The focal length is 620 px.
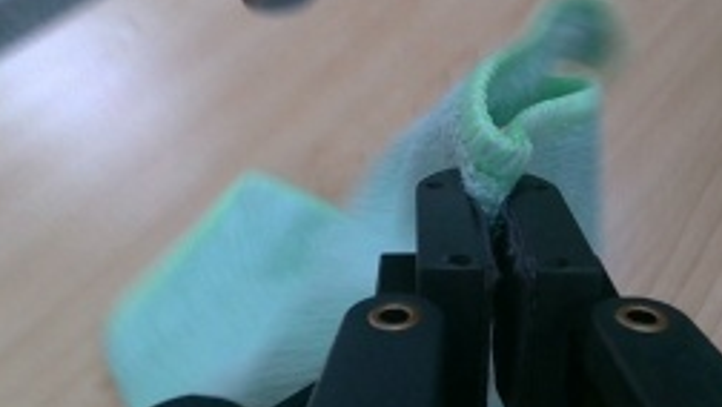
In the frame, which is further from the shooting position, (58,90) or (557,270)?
(58,90)

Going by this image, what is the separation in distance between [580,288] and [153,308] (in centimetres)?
22.6

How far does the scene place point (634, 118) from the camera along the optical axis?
31.1cm

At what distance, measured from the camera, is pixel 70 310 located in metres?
0.280

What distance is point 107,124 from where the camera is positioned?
342 millimetres

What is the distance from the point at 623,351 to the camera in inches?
2.60

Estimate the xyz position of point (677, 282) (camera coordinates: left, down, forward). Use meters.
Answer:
(-0.138, 0.034, 0.256)

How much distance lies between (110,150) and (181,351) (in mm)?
125

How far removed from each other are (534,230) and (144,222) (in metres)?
0.245

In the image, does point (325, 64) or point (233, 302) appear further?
point (325, 64)

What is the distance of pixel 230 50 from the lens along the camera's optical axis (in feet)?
1.207

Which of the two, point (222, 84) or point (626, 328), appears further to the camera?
point (222, 84)

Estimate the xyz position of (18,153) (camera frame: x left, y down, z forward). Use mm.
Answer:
(170, -24, 336)

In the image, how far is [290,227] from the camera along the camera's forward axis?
0.282 meters

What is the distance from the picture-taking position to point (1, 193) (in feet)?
1.058

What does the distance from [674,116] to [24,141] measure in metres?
0.335

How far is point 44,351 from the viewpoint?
0.271 meters
